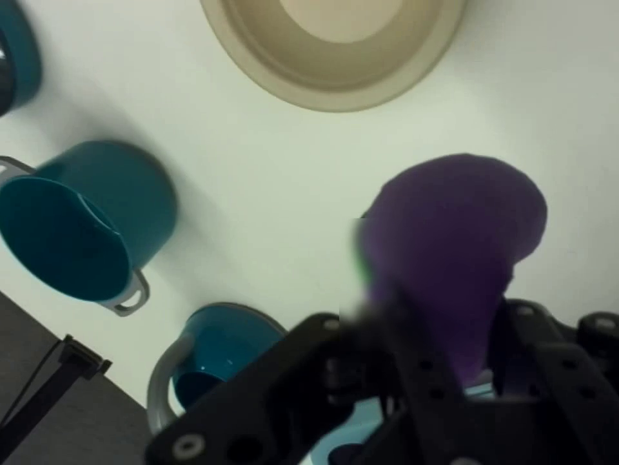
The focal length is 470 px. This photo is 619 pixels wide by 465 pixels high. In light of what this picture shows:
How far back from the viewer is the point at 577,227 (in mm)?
325

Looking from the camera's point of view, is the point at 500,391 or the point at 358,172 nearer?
the point at 500,391

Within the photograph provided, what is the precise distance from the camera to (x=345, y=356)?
117 millimetres

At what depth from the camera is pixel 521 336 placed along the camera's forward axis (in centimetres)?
11.1

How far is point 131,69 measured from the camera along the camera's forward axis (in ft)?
1.201

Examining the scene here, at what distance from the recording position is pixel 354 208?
0.373m

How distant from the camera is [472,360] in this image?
13.1 centimetres

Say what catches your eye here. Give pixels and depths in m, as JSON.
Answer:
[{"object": "round beige shallow plate", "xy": [340, 97], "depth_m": 0.289}, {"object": "rounded purple plush toy", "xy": [453, 213], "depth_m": 0.133}]

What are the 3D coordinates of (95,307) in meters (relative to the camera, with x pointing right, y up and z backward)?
(-0.235, -0.082, -0.539)

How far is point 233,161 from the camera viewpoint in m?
0.382

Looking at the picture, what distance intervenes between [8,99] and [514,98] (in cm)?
36.8

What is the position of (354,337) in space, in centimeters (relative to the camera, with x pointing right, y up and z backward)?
(1.2, -2.7, -12.3)

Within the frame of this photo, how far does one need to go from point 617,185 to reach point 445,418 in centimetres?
29.4

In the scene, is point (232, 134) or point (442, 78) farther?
point (232, 134)

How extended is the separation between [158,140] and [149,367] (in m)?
0.302

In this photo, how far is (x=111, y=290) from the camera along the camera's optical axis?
40.9 centimetres

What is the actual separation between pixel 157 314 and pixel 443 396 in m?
0.468

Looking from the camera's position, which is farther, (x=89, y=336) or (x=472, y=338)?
(x=89, y=336)
